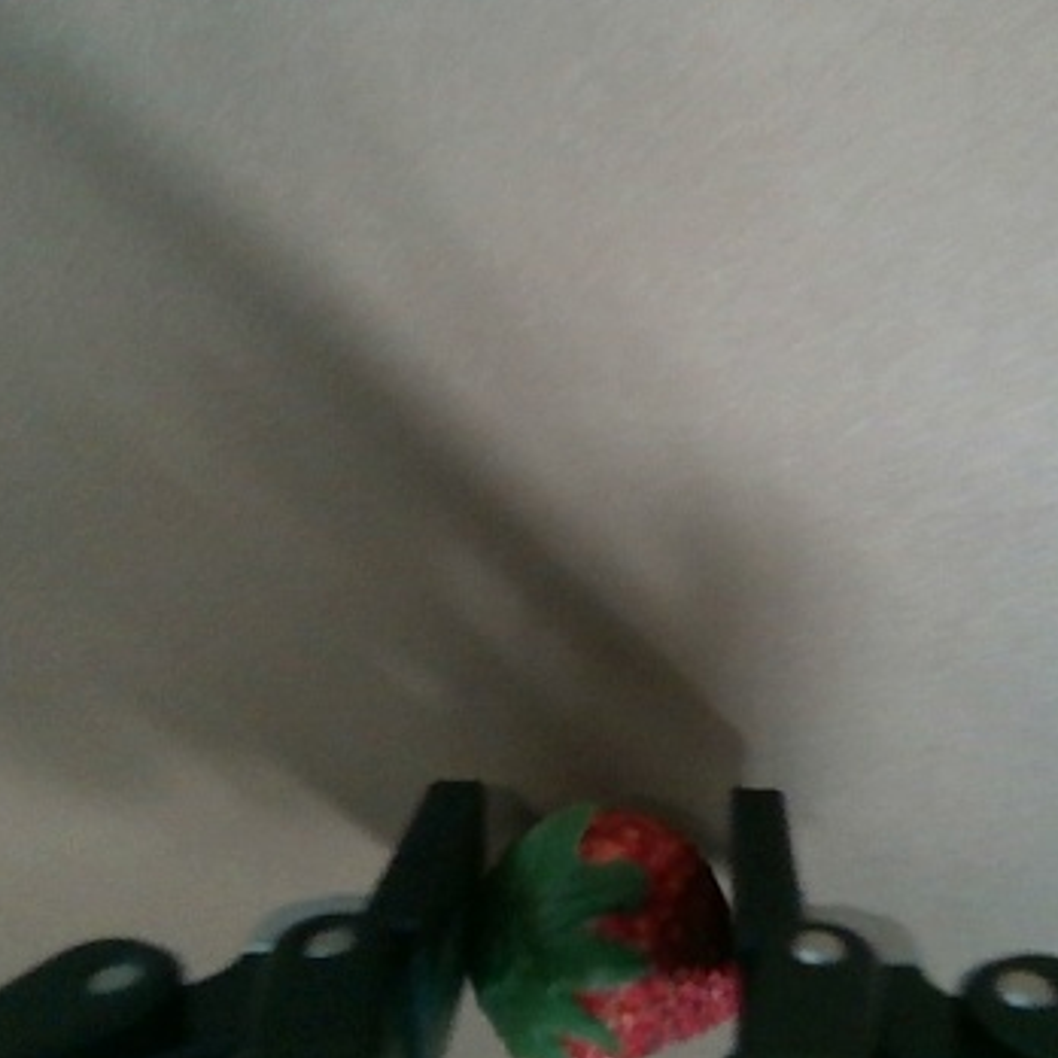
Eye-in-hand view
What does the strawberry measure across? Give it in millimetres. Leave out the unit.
32
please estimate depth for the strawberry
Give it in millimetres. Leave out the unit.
132
